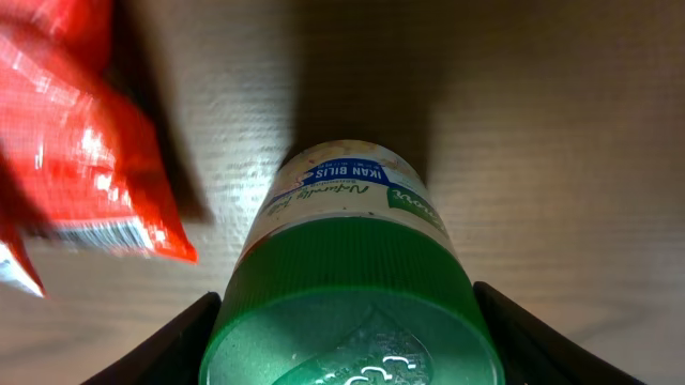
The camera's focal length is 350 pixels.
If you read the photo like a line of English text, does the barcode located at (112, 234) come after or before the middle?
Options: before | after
before
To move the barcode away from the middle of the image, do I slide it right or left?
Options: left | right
left
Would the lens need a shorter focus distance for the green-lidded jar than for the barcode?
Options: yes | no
yes
